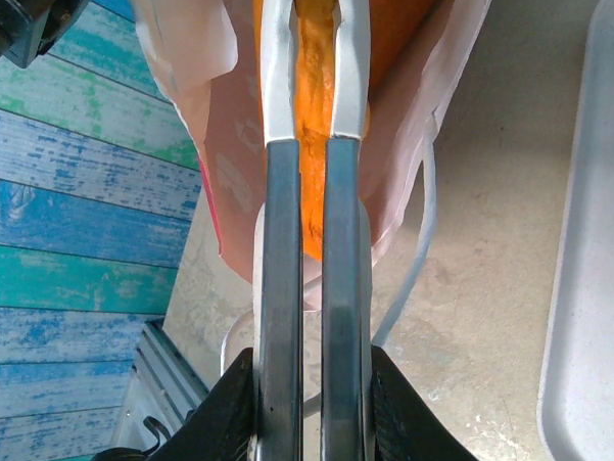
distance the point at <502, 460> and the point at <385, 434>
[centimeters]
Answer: approx. 19.8 cm
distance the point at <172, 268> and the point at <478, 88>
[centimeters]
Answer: approx. 52.6 cm
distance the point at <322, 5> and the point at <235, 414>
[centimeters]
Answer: approx. 9.9 cm
